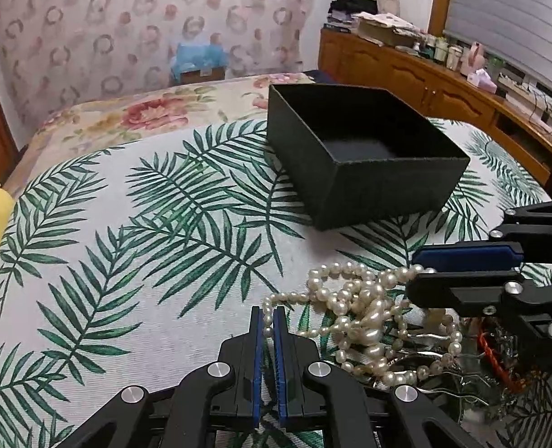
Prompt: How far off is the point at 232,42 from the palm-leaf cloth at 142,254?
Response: Measured in 3D, the distance from the palm-leaf cloth at 142,254 to the point at 232,42 is 203.3 cm.

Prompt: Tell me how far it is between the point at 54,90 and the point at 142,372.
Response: As the crow flies, the point at 54,90 to the point at 142,372 is 211.1 cm.

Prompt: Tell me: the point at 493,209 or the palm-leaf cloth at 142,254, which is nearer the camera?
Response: In this photo, of the point at 493,209 and the palm-leaf cloth at 142,254, the one closer to the camera is the palm-leaf cloth at 142,254.

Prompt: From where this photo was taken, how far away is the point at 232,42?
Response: Judging by eye, the point at 232,42 is 167.8 cm from the camera.

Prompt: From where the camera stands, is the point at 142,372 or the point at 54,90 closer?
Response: From the camera's viewpoint, the closer of the point at 142,372 and the point at 54,90 is the point at 142,372.

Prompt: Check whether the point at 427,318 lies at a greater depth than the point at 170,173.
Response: No.

